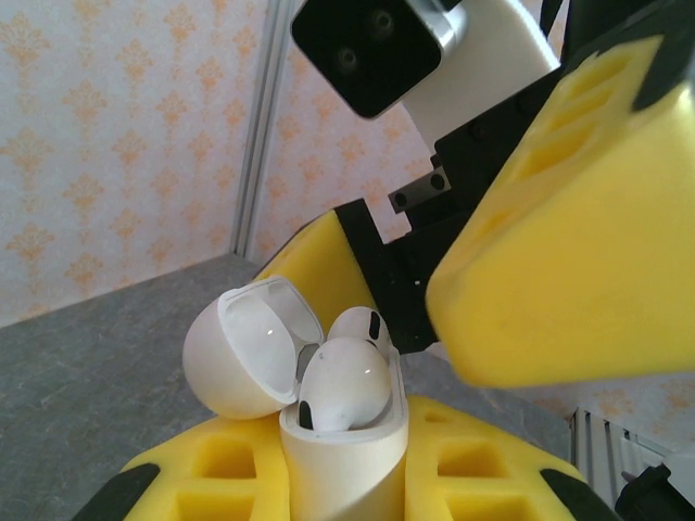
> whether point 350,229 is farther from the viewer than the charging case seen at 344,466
yes
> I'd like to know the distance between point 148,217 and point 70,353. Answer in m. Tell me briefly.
Point 148,217 and point 70,353 are 0.267 m apart.
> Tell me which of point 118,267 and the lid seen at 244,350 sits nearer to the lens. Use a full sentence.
Depth-wise, of point 118,267 and the lid seen at 244,350, the nearer is the lid seen at 244,350.
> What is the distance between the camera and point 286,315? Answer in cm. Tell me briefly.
In camera coordinates, point 286,315 has a depth of 9.2 cm.
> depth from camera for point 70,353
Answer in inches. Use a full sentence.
Relative to the camera, point 70,353 sits at a depth of 21.2 in.
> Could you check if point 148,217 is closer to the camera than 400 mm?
no
